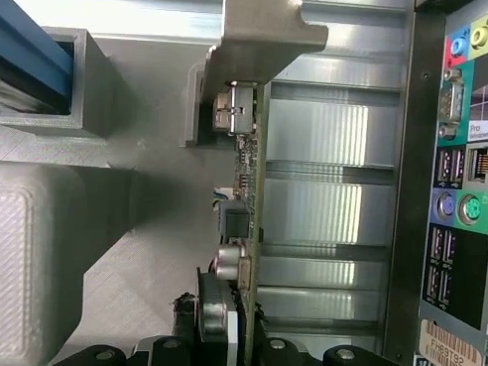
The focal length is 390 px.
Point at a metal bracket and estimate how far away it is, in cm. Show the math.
Pixel: (265, 30)
Edges: (223, 32), (324, 45)
Apparent span = √((324 − 223)² + (45 − 32)²) = 102 px
True span ≈ 2.0 cm
Depth = focal length × true span ÷ apparent span = 390 × 2.0 ÷ 102 = 7.6 cm
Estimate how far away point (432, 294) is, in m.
0.177
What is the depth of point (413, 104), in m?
0.180
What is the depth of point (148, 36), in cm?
19.2
